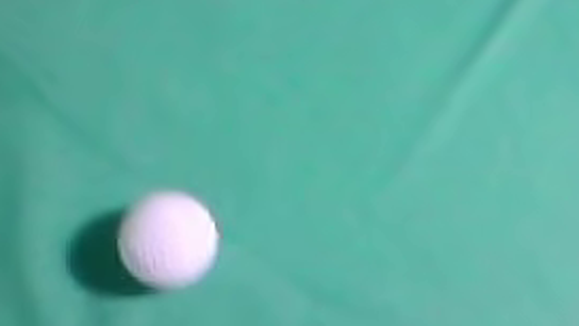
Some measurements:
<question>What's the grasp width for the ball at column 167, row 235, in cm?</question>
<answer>4.1 centimeters.</answer>
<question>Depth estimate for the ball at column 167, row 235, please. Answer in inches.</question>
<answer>16.5 inches.</answer>
